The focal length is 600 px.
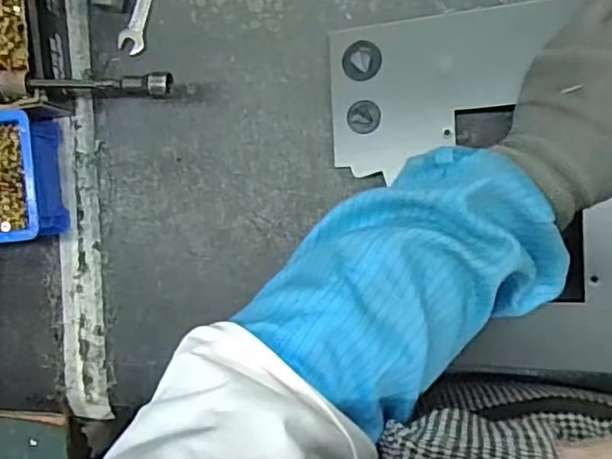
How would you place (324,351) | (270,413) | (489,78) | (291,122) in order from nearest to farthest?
(270,413), (324,351), (489,78), (291,122)

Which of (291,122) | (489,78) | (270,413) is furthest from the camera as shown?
(291,122)

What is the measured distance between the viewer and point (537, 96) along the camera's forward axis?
36.1 centimetres

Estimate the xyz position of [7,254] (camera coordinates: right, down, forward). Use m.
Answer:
(-0.245, 0.021, 0.480)

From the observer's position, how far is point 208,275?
46.9cm

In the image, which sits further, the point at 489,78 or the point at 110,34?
the point at 110,34

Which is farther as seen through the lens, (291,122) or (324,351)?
(291,122)

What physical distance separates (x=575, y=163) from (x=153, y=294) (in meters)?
0.314

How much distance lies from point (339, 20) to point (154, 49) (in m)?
0.149

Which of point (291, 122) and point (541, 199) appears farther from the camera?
point (291, 122)

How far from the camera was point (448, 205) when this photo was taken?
312 mm

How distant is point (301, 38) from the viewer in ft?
1.507

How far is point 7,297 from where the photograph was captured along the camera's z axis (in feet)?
1.607

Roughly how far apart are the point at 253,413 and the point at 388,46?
11.30 inches

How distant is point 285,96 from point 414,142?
0.108 metres

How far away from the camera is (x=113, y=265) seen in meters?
0.481

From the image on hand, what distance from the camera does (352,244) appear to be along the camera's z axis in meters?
0.317

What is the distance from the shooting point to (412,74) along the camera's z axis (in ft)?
1.391

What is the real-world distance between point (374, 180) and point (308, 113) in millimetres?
73

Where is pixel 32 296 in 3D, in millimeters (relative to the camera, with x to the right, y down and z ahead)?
(-231, 56, 494)

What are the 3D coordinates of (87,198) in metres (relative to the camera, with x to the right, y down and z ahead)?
(-0.180, -0.026, 0.483)

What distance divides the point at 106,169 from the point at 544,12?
13.51 inches

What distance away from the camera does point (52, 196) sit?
0.480 meters
